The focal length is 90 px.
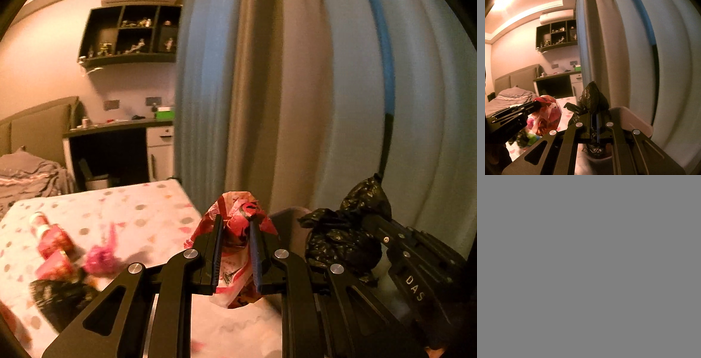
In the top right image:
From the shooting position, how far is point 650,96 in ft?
0.735

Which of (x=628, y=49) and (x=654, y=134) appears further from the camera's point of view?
(x=628, y=49)

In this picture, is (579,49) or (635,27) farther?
(579,49)

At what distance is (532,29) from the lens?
55.42 inches

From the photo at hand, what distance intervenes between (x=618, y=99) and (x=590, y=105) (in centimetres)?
32.3

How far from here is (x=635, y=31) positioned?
0.210 metres

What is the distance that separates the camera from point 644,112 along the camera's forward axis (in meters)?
0.256

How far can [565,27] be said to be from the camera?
1.461 m

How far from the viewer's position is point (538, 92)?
1.368m

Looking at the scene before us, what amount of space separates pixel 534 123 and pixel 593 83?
0.155 meters

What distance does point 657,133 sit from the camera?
0.171 metres

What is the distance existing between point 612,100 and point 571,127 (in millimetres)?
381

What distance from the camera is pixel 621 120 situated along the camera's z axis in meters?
0.395

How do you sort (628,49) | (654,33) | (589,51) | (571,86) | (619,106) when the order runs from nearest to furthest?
(654,33) → (628,49) → (619,106) → (589,51) → (571,86)

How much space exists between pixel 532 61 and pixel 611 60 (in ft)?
6.795

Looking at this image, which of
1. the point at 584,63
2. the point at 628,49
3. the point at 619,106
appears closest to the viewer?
the point at 628,49

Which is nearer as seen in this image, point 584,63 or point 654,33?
point 654,33

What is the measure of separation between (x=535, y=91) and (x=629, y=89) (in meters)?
1.582

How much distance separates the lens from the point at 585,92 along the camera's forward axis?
120mm

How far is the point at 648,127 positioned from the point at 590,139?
0.873 feet

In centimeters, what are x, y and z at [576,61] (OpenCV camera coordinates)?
(-39.5, -60.7, 194.6)

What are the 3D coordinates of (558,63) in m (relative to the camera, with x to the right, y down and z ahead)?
(-0.819, -0.569, 1.846)

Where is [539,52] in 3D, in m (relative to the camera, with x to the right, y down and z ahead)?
(-1.290, -0.838, 1.647)
